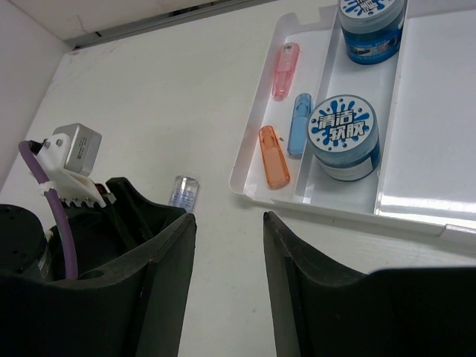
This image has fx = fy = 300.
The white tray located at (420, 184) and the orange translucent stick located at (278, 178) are 5.7 inches apart.
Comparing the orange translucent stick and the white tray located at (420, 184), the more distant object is the orange translucent stick.
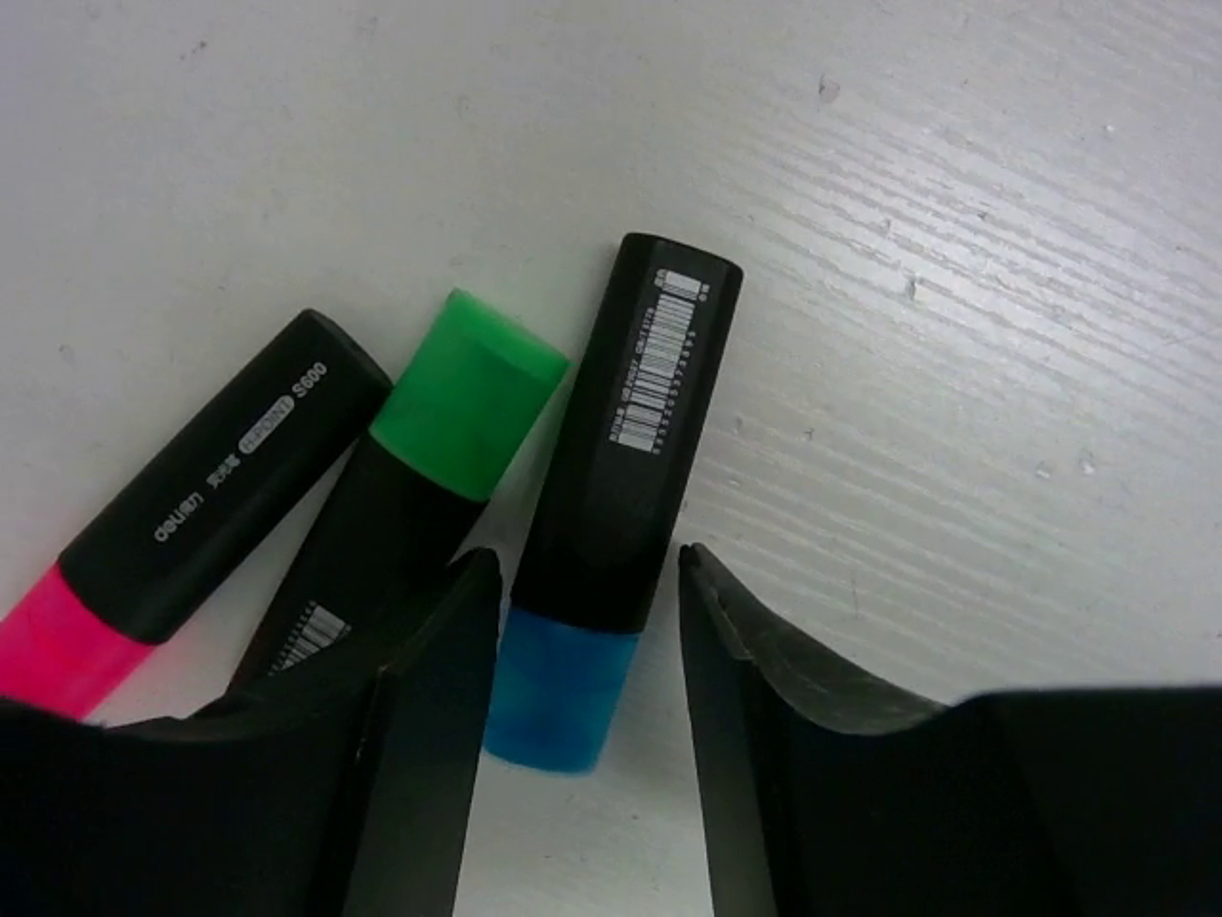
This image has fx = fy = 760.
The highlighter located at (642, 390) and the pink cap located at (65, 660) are 5.0 inches apart.
